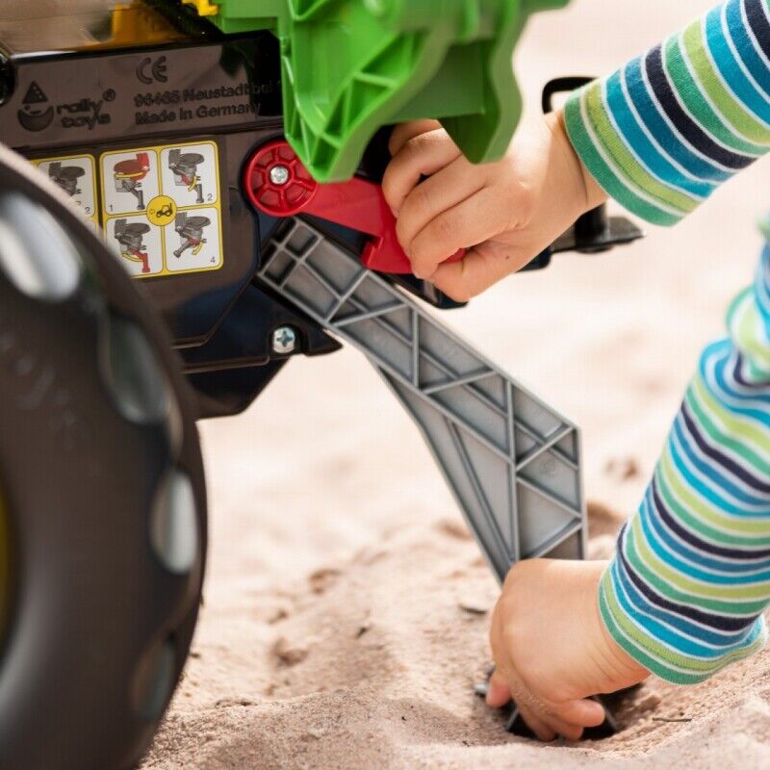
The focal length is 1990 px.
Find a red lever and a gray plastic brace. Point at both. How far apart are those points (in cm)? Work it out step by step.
Red lever: pixel (326, 203), depth ~ 80.5 cm
Gray plastic brace: pixel (449, 401), depth ~ 85.2 cm
Offset across the image ~ 9.5 cm
Depth offset = 85.2 - 80.5 = 4.7 cm
Straight-line distance = sqrt(offset across the image**2 + depth offset**2) = sqrt(9.5**2 + 4.7**2) = 10.6 cm
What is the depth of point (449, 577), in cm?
102.9
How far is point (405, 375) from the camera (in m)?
0.845
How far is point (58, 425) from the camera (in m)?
0.621
